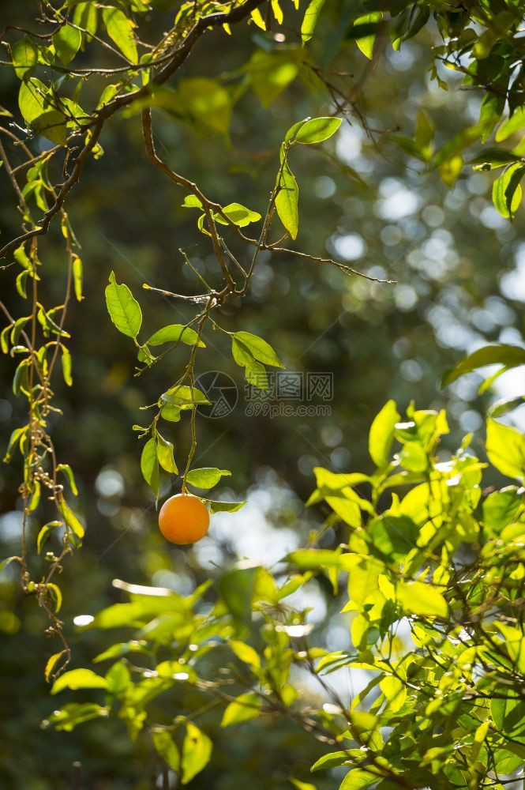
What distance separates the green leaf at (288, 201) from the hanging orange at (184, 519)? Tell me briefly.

Roughly 0.418 metres in a straight line.

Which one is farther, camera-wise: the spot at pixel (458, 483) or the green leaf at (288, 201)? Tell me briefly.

The green leaf at (288, 201), by depth.

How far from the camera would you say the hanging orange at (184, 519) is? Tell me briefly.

Approximately 1.408 metres.

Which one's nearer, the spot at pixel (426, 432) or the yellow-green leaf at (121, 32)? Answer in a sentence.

That's the spot at pixel (426, 432).

